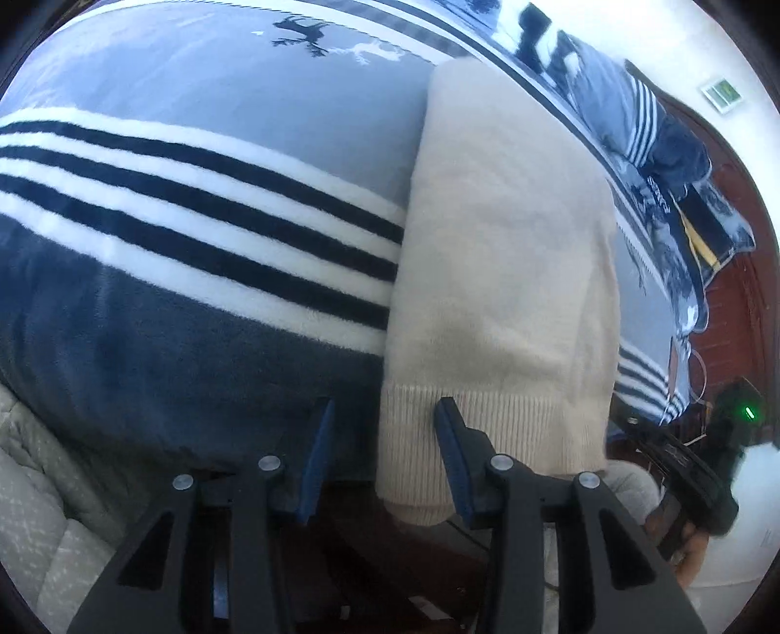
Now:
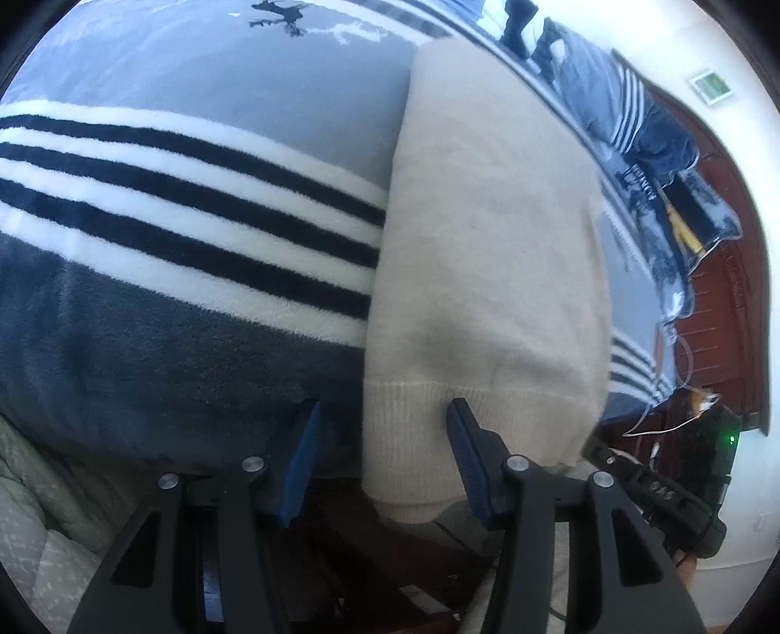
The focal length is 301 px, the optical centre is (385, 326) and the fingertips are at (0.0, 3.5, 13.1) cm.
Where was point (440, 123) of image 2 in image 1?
[456, 144]
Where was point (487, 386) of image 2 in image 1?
[493, 392]
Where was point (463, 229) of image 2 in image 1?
[476, 245]
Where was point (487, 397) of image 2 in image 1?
[493, 402]
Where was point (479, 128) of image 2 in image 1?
[494, 147]
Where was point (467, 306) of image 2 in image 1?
[478, 317]
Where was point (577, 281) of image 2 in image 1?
[587, 294]
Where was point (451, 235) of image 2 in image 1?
[465, 251]
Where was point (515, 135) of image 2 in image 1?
[528, 154]
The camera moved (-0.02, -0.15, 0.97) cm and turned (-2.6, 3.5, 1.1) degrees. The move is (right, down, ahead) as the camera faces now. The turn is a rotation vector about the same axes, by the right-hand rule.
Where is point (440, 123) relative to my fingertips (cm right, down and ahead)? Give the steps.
Same point in image 1: (456, 144)
Lens distortion: too large to triangulate
Estimated depth ~ 14.2 cm
Right of the camera ~ 3.1 cm
Down from the camera ~ -11.6 cm
From the fingertips = (right, down, depth) - fingertips = (3.1, -11.6, 14.2) - (0.0, 3.5, 13.1) = (3.1, -15.1, 1.1) cm
Is that point where the fingertips would close? no
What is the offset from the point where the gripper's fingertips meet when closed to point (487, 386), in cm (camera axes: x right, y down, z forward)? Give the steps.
Same point in image 1: (493, 392)
Lens distortion: too large to triangulate
Estimated depth ~ 13.1 cm
Right of the camera ~ 4.7 cm
Down from the camera ~ 2.7 cm
From the fingertips = (right, down, depth) - fingertips = (4.7, 2.7, 13.1) - (0.0, 3.5, 13.1) = (4.7, -0.8, 0.0) cm
Is that point where the fingertips would close? maybe
